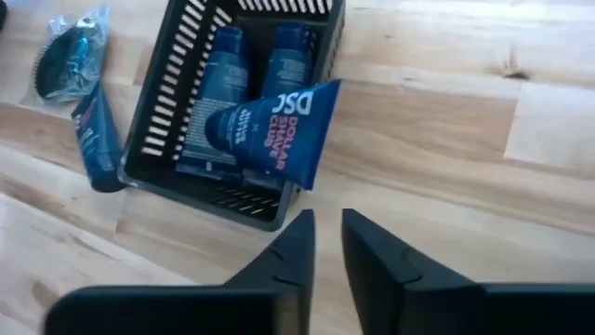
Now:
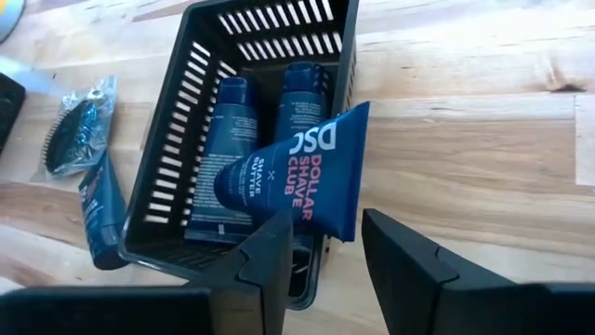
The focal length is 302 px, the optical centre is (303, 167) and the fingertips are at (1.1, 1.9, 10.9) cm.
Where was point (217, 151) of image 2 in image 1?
[209, 95]
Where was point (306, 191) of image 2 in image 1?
[282, 145]
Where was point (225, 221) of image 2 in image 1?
[213, 159]
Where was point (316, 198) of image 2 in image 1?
[289, 153]
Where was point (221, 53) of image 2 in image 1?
[218, 0]
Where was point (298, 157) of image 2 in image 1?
[279, 116]
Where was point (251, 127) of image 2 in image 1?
[242, 76]
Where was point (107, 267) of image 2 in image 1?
[105, 190]
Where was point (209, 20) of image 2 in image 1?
out of view
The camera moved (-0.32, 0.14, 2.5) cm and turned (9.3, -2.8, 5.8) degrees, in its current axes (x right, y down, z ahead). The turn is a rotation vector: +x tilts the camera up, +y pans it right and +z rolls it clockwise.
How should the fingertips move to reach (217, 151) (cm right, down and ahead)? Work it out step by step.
In image 1: (209, 95)
Lens distortion: small
Corrected for the turn = (209, 95) rotated by (-9.3, 2.8, -5.8) degrees = (223, 155)
Shift in x = 223 - 217 = 6 px, too small to triangulate
Depth ≈ 18.4 cm
Right of the camera = (x - centre x) · depth / focal length = (217 - 303) · 18.4 / 302 = -5.2 cm
Down from the camera = (y - centre y) · depth / focal length = (151 - 167) · 18.4 / 302 = -1.0 cm
Offset = (right, down, depth) - fingertips = (-5.2, -1.0, 18.4) - (1.1, 1.9, 10.9) = (-6.3, -2.9, 7.5) cm
Between the fingers? no
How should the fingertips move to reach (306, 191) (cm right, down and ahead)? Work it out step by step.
In image 1: (282, 145)
Lens distortion: small
Corrected for the turn = (282, 145) rotated by (-9.3, 2.8, -5.8) degrees = (297, 196)
Shift in x = 297 - 306 = -9 px, too small to triangulate
Depth ≈ 11.0 cm
Right of the camera = (x - centre x) · depth / focal length = (306 - 303) · 11.0 / 302 = 0.1 cm
Down from the camera = (y - centre y) · depth / focal length = (191 - 167) · 11.0 / 302 = 0.9 cm
Offset = (right, down, depth) - fingertips = (0.1, 0.9, 11.0) - (1.1, 1.9, 10.9) = (-1.0, -1.0, 0.1) cm
Between the fingers? yes
